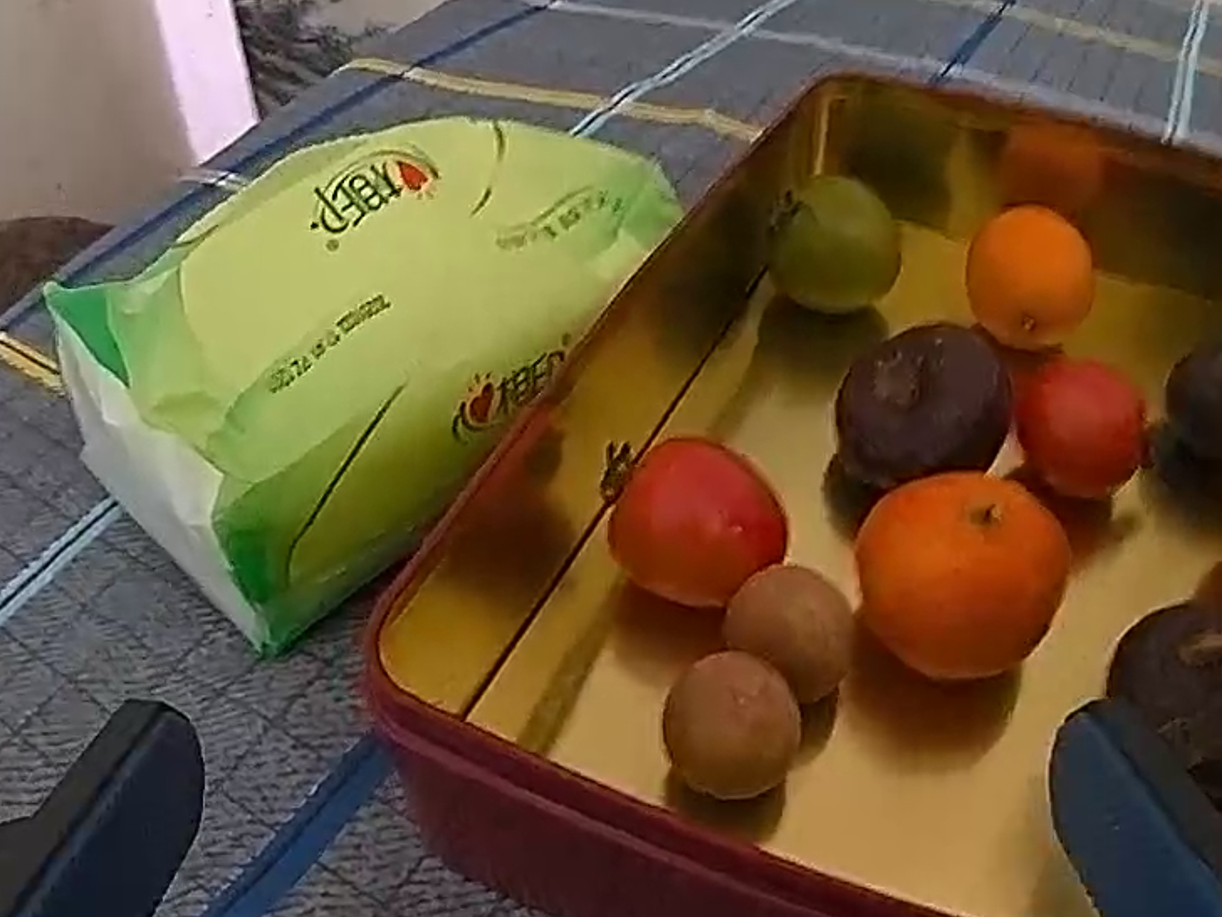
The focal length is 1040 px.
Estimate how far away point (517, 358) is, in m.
0.208
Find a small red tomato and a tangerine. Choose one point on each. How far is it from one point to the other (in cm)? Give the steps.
Small red tomato: at (695, 526), depth ≈ 18.9 cm
Tangerine: at (966, 563), depth ≈ 17.2 cm
Gap in the image plane ≈ 4.6 cm
Depth gap = 18.9 - 17.2 = 1.7 cm
Total distance = √(gap in the image plane² + depth gap²) = √(4.6² + 1.7²) = 4.9 cm
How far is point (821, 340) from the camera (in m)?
0.272
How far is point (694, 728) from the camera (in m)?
0.162
